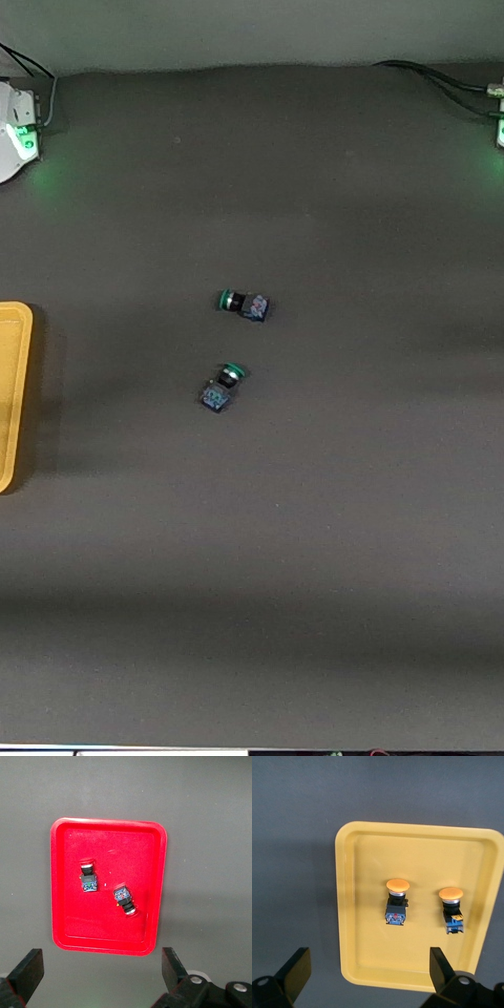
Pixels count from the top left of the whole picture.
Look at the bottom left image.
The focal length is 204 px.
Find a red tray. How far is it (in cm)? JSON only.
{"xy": [109, 846], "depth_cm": 49.1}
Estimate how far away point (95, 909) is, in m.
0.530
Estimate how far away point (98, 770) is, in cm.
45.6
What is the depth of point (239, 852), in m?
0.476
